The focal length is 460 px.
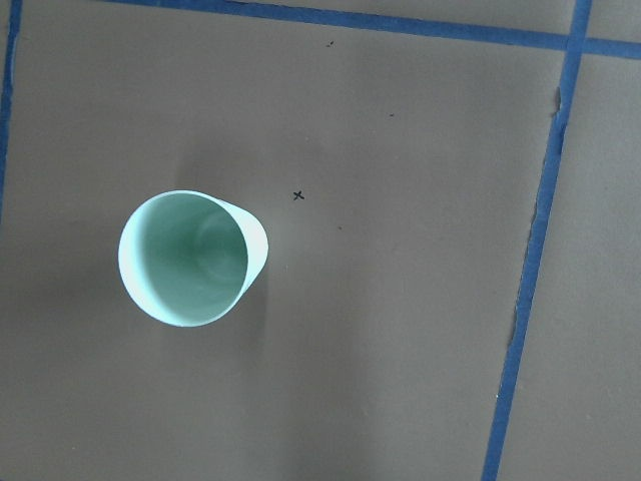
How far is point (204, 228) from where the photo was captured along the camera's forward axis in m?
0.335

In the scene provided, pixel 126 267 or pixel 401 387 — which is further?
pixel 401 387

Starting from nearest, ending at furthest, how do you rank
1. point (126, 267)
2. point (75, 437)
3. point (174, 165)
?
point (126, 267) → point (174, 165) → point (75, 437)

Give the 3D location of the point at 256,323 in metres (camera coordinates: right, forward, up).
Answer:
(-0.048, 0.340, -0.062)

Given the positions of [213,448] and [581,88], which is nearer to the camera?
[581,88]

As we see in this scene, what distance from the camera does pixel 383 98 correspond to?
1.040 ft

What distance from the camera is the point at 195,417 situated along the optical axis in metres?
0.352

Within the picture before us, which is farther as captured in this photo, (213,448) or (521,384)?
(213,448)

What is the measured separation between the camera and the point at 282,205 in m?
0.331

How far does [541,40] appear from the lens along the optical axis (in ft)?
0.988

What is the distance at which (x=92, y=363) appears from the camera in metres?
0.359

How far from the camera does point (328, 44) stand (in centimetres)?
31.9

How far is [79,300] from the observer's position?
0.356 meters

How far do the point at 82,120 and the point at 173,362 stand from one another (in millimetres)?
193

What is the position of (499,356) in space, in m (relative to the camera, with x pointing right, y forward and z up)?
(0.123, 0.321, -0.081)

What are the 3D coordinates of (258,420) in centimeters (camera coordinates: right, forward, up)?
(-4.7, 34.6, -13.5)

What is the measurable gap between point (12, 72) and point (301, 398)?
1.076ft

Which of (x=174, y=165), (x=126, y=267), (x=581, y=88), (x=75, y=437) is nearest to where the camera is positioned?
(x=126, y=267)

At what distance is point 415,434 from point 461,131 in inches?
8.47

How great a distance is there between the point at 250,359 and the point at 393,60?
23.5 cm

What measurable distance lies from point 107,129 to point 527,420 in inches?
14.43

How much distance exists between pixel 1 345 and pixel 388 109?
0.351m

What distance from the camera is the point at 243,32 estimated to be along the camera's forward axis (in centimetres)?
32.5
